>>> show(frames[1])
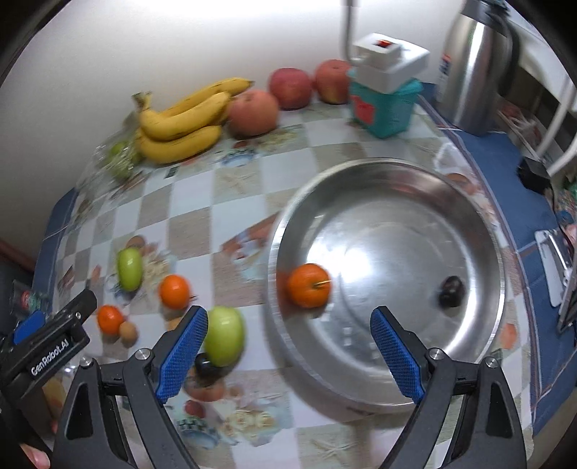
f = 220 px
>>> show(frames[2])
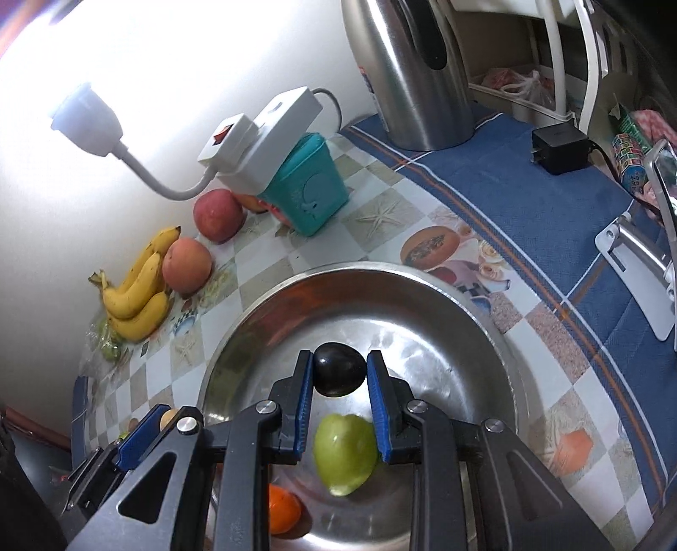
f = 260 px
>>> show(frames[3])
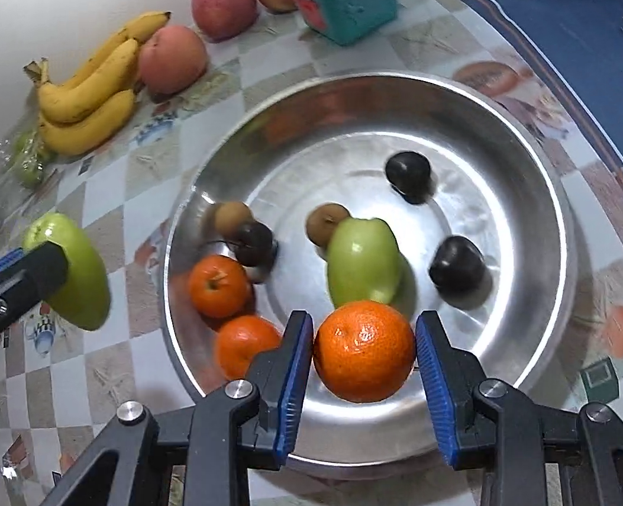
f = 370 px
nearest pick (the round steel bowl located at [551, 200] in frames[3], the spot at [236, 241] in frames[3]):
The round steel bowl located at [551, 200] in frames[3]
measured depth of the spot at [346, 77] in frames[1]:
25.7 centimeters
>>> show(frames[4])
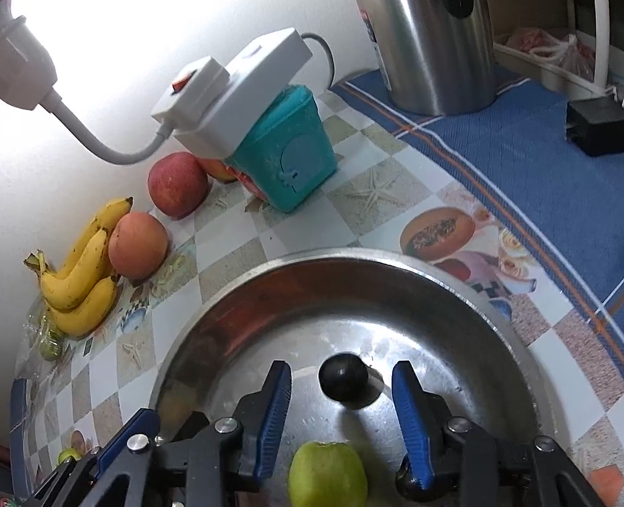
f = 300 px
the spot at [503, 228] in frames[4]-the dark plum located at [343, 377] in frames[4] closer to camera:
The dark plum located at [343, 377] in frames[4]
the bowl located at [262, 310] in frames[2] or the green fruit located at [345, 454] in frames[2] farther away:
The bowl
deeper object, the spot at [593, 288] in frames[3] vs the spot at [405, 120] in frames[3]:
The spot at [405, 120] in frames[3]
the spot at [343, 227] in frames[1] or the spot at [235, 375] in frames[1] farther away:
The spot at [343, 227] in frames[1]
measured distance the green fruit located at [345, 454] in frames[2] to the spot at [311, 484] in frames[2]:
6.2 centimeters
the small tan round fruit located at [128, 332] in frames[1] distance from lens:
19.4 centimeters
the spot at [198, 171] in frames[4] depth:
31.6 centimeters
